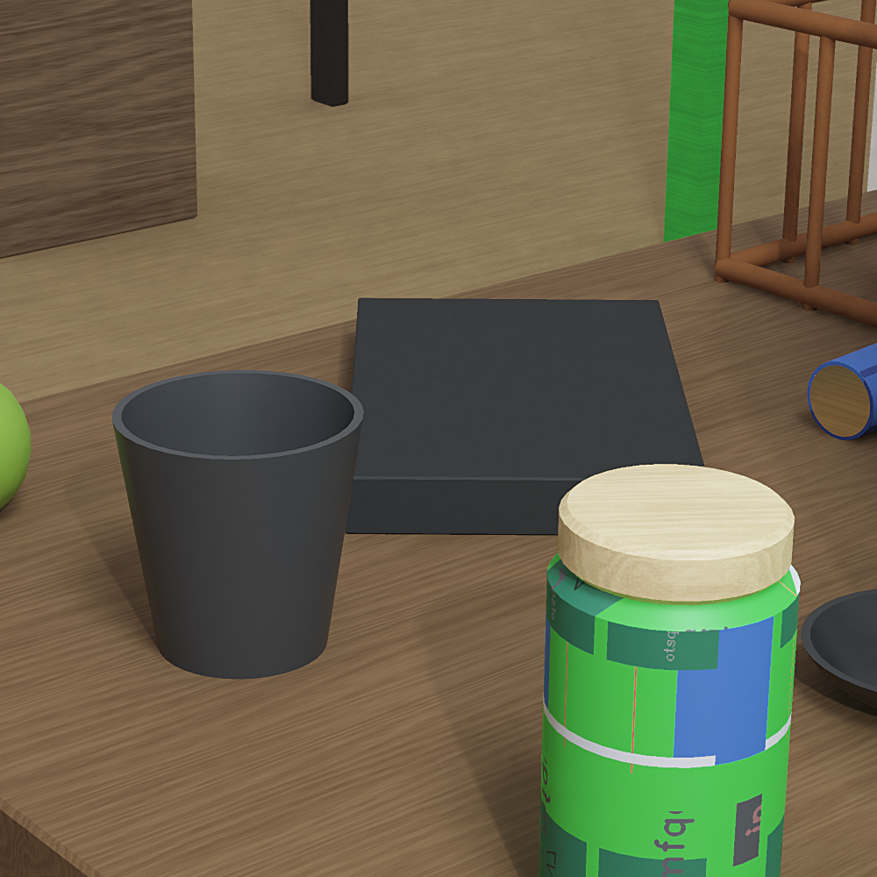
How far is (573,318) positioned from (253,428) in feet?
0.88

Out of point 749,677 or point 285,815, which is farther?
point 285,815

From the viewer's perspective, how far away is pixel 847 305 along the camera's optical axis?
1157 mm

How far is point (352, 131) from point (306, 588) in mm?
3265

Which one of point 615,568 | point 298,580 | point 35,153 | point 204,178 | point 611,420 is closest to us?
point 615,568

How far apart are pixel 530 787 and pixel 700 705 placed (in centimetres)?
13.5

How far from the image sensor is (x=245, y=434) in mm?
858

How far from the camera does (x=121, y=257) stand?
133.77 inches

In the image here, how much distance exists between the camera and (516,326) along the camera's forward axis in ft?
3.55

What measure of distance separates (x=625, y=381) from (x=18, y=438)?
0.819 ft

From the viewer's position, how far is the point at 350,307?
3.21m

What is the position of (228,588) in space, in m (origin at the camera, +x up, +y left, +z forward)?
(-0.048, 0.067, 0.804)

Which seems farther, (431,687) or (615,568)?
(431,687)

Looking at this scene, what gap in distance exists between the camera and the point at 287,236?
349.6cm

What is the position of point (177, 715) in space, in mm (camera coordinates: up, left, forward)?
(-87, 82, 798)

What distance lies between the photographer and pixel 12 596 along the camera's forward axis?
87.9cm

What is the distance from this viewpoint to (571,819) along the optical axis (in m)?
0.66
